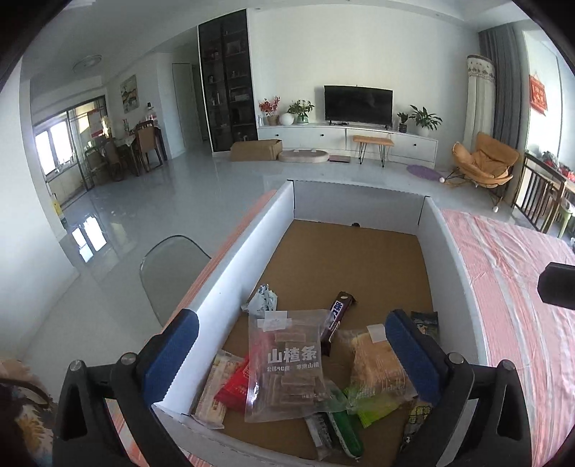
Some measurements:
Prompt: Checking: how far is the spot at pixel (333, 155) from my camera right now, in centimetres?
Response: 260cm

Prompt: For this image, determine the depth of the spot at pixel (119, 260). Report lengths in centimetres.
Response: 141cm

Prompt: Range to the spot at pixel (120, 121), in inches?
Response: 120in

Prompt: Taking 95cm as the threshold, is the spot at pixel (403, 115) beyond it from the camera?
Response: yes

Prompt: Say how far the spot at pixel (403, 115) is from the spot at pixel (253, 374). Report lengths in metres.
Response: 3.03m

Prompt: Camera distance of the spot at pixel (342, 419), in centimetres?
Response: 18cm

